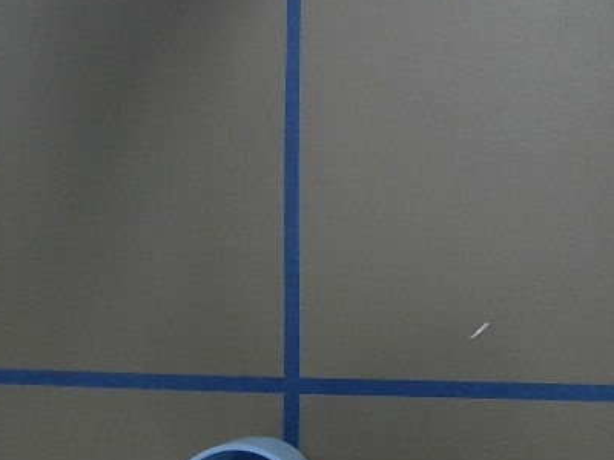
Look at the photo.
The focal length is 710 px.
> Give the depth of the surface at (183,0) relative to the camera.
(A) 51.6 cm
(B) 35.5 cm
(A)
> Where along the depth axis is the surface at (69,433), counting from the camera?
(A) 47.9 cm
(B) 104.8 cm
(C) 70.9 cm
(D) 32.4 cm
(A)
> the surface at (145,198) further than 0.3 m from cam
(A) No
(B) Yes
(B)
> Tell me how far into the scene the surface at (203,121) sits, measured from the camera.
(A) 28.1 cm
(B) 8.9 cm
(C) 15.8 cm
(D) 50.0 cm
(D)
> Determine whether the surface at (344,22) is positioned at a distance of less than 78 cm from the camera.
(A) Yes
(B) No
(A)
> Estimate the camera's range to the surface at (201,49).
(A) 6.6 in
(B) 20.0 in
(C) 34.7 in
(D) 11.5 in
(B)
